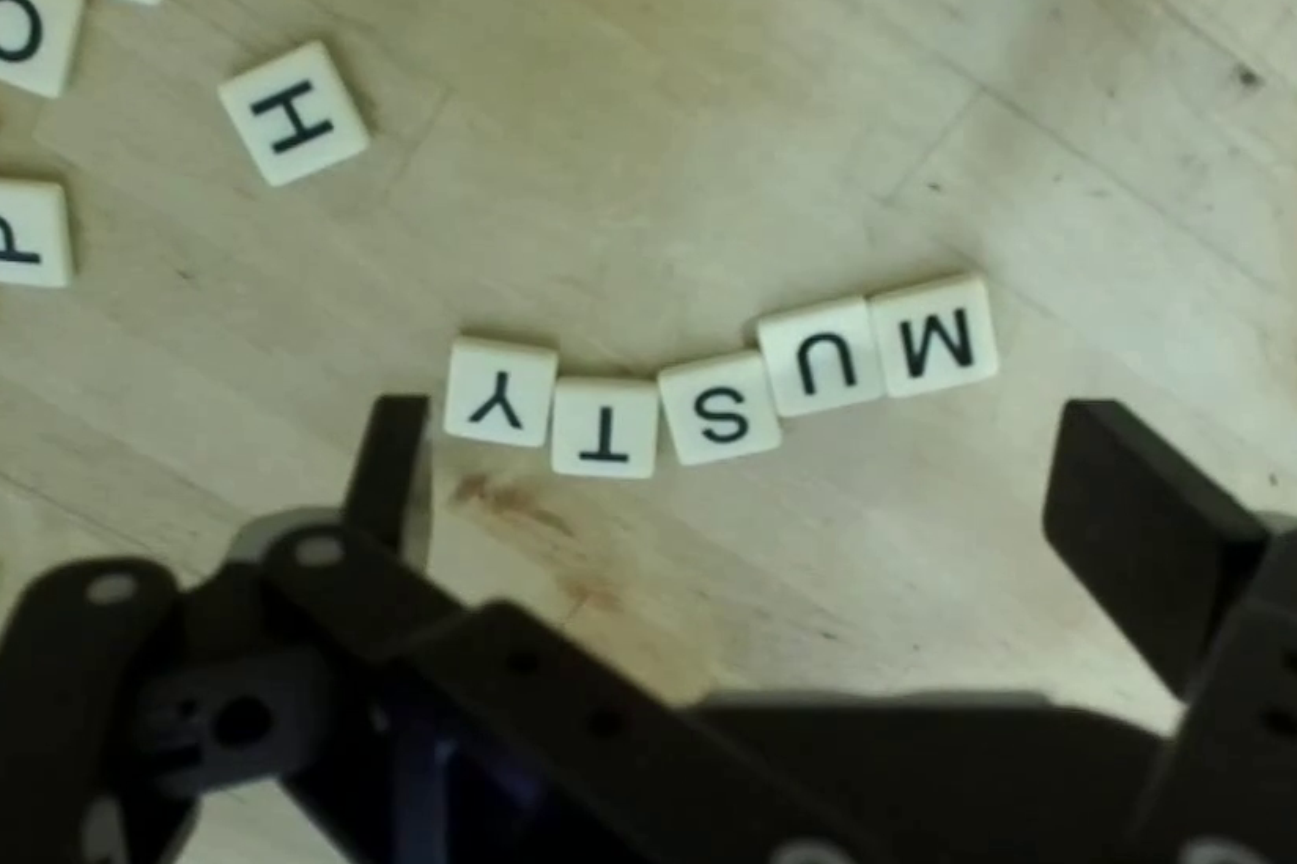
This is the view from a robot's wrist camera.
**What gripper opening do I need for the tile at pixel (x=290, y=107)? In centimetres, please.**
1.9 centimetres.

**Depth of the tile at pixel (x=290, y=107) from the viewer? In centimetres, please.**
18.6 centimetres.

